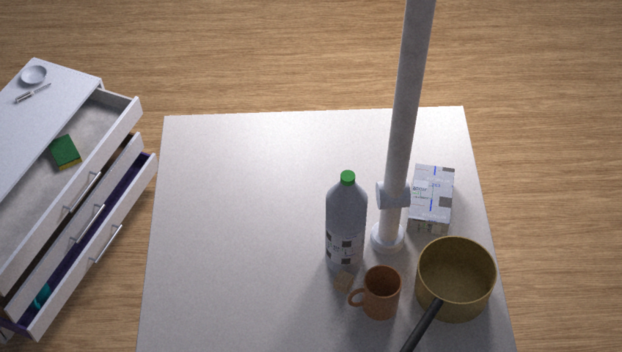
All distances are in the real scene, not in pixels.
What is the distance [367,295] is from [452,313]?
18.7 cm

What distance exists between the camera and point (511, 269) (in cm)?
253.2

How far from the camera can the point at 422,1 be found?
3.684 feet

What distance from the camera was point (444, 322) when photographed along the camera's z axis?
1602 mm

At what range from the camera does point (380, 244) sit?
1.688 m

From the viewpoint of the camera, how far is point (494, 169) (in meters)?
2.803

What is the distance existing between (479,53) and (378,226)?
1.719 meters

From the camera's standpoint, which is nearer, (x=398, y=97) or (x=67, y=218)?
(x=398, y=97)

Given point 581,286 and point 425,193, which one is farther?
point 581,286

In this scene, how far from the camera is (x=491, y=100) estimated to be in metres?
3.029

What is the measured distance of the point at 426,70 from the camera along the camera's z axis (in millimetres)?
3142

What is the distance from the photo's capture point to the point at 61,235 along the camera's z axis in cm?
229.9

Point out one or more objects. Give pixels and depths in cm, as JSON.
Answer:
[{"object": "pot", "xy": [452, 281], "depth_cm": 166.1}, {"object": "cube", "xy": [343, 281], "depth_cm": 162.9}]

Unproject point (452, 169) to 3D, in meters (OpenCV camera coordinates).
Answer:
(0.347, -0.017, 1.791)

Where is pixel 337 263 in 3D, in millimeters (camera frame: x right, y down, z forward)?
(60, 197, 1650)

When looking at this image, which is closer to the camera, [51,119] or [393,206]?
[393,206]

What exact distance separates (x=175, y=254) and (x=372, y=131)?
0.611m

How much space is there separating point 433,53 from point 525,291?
1.195 m
